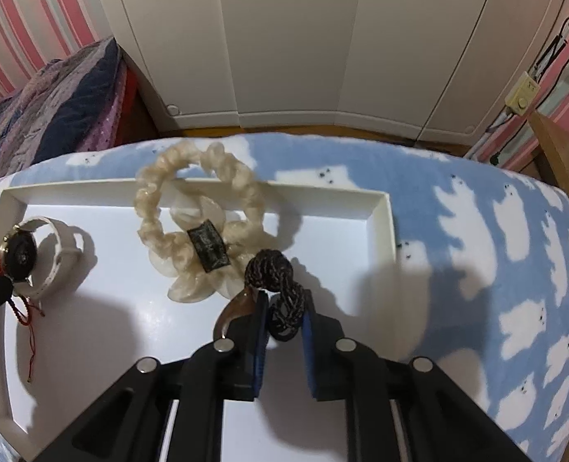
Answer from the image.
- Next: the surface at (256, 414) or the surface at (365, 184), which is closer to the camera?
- the surface at (256, 414)
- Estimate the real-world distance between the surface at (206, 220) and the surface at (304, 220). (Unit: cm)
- 6 cm
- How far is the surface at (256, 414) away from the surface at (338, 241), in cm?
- 11 cm
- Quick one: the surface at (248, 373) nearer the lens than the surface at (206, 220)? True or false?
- true
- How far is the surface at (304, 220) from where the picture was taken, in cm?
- 15 cm
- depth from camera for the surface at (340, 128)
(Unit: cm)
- 102 cm
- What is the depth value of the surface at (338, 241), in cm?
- 15 cm
